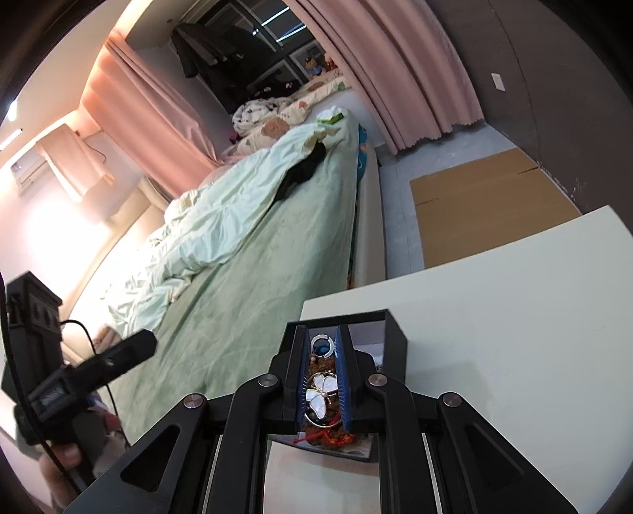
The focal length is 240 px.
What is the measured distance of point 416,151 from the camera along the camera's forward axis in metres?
1.355

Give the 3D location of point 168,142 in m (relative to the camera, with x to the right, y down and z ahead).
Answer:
(-1.283, -1.103, 1.558)

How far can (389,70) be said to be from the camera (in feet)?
3.197

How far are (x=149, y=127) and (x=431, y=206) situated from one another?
2.221 m

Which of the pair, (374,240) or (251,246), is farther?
(374,240)

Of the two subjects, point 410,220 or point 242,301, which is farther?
point 410,220

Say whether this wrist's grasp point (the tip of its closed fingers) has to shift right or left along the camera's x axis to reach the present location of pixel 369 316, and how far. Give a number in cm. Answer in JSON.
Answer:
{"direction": "right", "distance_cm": 3.9}

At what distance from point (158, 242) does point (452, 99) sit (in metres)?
1.949

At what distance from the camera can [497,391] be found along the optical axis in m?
0.136

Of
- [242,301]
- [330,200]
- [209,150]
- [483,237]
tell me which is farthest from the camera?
[209,150]

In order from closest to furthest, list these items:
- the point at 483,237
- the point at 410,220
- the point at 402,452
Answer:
the point at 402,452 → the point at 483,237 → the point at 410,220

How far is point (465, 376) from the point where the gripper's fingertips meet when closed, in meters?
0.133

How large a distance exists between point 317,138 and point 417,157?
35.99 inches

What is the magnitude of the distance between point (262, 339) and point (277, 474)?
0.197 m

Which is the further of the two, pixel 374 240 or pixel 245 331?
pixel 374 240

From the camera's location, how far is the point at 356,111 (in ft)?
4.206

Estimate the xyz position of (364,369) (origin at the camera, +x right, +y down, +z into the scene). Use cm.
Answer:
(1.7, 3.8, 8.9)

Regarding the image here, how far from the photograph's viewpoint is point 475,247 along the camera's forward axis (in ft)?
2.371

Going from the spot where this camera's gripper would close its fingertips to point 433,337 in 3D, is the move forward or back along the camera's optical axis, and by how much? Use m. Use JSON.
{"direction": "forward", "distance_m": 0.073}

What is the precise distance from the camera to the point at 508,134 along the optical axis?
874 millimetres

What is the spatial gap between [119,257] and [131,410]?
171.4 cm

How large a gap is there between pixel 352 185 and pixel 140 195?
7.454 ft

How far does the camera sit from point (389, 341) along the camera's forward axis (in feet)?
0.558

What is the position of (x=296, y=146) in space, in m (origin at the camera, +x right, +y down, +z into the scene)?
(-0.072, -0.395, 0.687)

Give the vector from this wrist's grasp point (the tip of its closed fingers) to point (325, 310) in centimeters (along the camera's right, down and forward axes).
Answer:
(0.5, 1.1, 17.7)

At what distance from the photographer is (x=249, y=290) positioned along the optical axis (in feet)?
1.500

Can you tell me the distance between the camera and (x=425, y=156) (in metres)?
1.272
